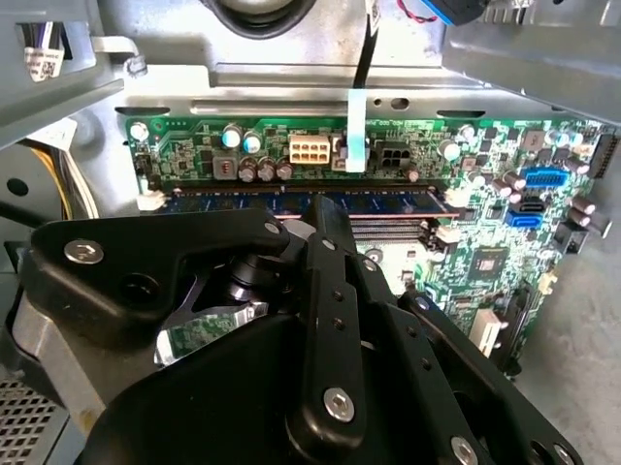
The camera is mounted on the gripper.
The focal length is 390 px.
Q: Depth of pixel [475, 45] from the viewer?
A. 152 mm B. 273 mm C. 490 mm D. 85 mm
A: A
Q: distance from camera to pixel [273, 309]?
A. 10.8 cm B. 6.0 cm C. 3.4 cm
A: A
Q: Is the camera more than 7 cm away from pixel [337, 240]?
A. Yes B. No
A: A
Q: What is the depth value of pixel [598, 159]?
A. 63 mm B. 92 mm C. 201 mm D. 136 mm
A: C
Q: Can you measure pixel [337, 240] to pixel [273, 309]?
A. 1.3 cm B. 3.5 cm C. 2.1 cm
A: B
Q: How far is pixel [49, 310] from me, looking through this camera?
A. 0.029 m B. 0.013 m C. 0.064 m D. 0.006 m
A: C
